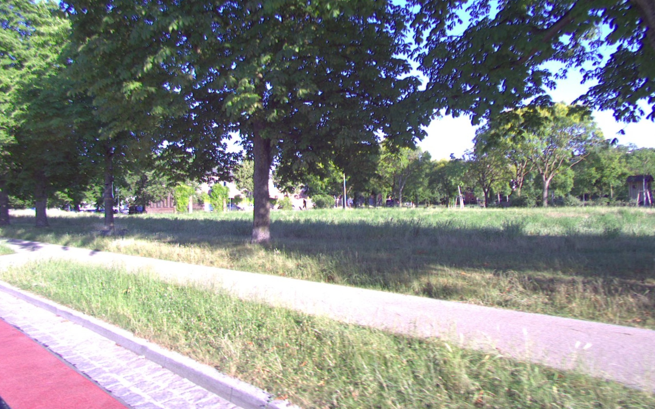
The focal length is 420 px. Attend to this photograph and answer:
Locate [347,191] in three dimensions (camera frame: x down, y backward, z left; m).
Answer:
(-1.52, -50.12, -2.43)

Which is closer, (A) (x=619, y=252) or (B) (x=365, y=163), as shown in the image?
(A) (x=619, y=252)

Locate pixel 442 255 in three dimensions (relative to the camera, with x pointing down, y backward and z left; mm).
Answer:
(1045, -8904, -2429)

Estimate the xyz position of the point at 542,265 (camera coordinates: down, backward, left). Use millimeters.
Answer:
(1011, -7178, -3674)

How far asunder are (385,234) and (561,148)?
3170cm

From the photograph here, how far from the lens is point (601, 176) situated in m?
49.5

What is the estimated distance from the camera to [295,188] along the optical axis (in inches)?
632

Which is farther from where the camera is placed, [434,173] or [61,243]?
[434,173]

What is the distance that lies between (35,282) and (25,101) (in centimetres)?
1256

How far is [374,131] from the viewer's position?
1178 centimetres

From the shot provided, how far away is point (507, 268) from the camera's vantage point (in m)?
7.15

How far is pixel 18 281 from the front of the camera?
821 centimetres

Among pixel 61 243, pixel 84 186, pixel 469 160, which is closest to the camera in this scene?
pixel 61 243

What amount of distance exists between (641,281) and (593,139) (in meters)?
36.6

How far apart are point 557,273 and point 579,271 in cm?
33

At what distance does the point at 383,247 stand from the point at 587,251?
14.8 feet

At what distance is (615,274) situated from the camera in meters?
6.15

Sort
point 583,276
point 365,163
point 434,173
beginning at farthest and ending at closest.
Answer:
point 434,173
point 365,163
point 583,276

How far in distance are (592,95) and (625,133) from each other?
149 centimetres

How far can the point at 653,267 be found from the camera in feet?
20.8

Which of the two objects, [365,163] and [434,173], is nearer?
[365,163]

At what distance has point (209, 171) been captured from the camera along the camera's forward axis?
49.4 feet

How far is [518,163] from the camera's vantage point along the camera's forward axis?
3965 cm
